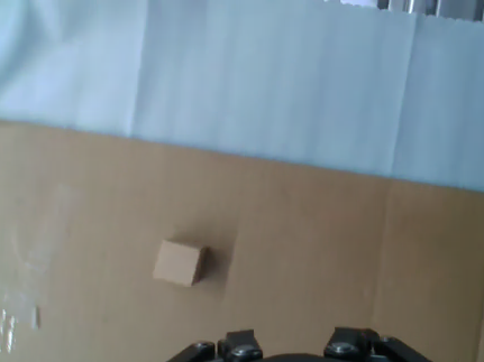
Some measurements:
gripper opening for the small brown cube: 3.2 centimetres.
